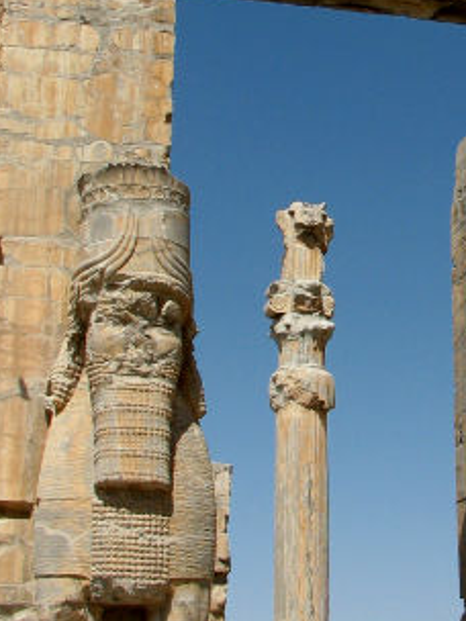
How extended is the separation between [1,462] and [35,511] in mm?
302

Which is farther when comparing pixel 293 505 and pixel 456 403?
pixel 293 505

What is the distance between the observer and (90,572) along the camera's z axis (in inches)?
244

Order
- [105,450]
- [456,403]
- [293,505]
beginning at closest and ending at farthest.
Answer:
[105,450]
[456,403]
[293,505]

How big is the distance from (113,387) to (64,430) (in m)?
0.35

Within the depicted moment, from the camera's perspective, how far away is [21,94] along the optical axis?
7012 mm

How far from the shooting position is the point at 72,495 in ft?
20.8

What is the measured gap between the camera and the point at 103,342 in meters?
6.31

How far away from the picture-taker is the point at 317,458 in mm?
16168

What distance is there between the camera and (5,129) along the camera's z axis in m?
6.94

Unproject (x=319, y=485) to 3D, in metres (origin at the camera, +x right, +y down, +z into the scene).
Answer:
(0.92, 1.85, 16.04)

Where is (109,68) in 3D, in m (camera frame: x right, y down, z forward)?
(-0.58, -1.14, 7.13)

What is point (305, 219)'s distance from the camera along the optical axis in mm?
16975

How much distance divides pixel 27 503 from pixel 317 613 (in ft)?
31.4

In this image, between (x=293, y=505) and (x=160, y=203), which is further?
(x=293, y=505)

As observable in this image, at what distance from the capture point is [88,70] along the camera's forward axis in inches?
280

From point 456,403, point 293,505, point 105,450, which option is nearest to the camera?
point 105,450

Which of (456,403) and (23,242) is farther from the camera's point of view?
(456,403)

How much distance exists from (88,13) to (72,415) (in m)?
1.96

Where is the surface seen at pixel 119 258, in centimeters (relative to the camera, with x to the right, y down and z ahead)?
(-47, -22, 629)

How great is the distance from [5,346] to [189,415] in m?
0.87

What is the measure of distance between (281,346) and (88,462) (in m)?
10.5

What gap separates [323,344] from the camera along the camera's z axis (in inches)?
661
